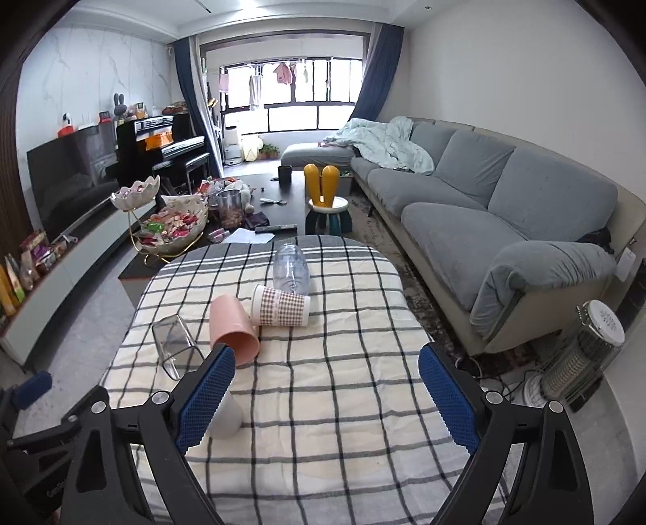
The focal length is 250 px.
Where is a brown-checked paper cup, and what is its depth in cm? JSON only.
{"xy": [274, 307], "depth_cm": 38.2}
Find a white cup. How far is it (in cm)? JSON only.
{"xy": [227, 418], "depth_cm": 25.2}
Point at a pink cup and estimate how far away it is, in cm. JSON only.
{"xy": [229, 325], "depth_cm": 32.8}
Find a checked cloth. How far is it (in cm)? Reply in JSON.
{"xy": [344, 436], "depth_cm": 26.8}
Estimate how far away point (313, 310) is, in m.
0.450
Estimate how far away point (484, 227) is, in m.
0.970
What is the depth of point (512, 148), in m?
1.064
